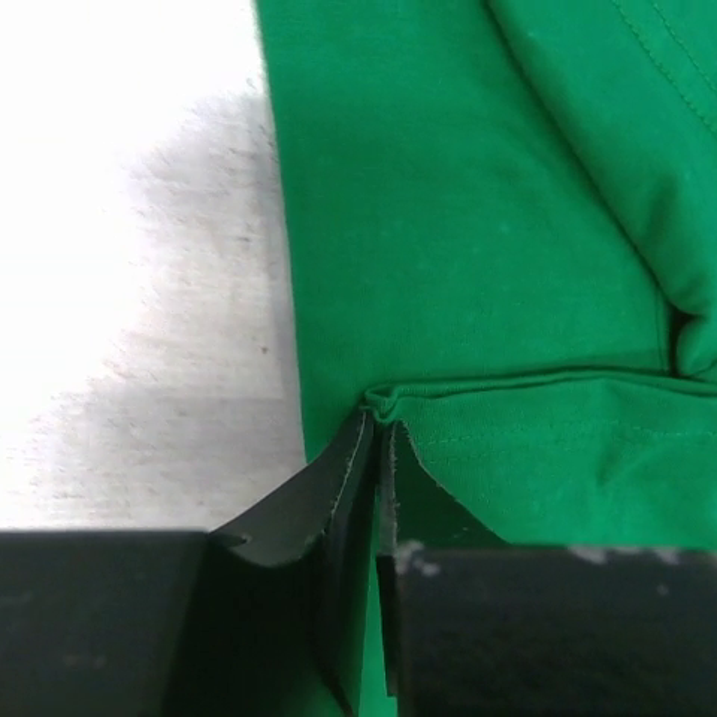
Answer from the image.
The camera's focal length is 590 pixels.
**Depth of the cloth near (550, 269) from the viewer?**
~0.157 m

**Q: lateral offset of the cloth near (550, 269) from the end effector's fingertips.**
right: 0.045 m

